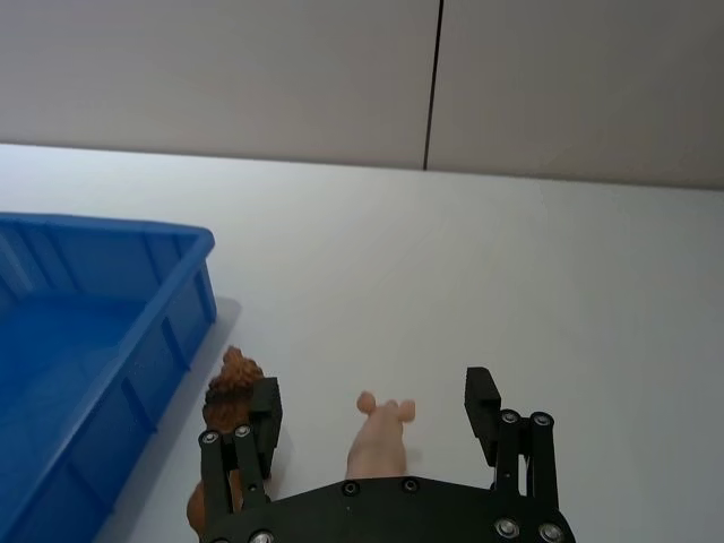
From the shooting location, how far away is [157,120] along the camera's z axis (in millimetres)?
558

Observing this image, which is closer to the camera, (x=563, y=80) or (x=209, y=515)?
(x=209, y=515)

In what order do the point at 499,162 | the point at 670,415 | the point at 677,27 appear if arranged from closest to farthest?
the point at 670,415 → the point at 677,27 → the point at 499,162

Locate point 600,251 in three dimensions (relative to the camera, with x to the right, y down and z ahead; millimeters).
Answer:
(223, -19, 412)

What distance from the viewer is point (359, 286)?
1.230 ft

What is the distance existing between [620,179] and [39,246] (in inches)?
22.75

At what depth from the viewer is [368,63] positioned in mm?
481

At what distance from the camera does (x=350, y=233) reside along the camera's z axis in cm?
43.6

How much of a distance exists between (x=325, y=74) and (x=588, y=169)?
320 mm

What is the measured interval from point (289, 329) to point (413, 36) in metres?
0.330

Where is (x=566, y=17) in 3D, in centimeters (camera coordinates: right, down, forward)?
(19.9, -24.6, 42.6)

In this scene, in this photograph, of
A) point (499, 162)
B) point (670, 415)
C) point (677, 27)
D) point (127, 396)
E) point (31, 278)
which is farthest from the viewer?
point (499, 162)

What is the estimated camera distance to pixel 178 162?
55.3cm

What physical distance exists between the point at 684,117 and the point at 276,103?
1.452 feet

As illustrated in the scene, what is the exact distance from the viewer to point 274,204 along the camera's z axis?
477 millimetres

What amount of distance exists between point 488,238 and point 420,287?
103 millimetres

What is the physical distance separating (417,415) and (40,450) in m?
0.223

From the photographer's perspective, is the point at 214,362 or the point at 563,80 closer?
the point at 214,362

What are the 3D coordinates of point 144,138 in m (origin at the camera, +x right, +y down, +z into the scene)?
(-0.281, -0.174, 0.577)

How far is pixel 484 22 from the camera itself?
17.32 inches

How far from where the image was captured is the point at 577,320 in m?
0.344

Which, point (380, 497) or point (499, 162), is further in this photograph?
point (499, 162)

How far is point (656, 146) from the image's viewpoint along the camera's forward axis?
482mm
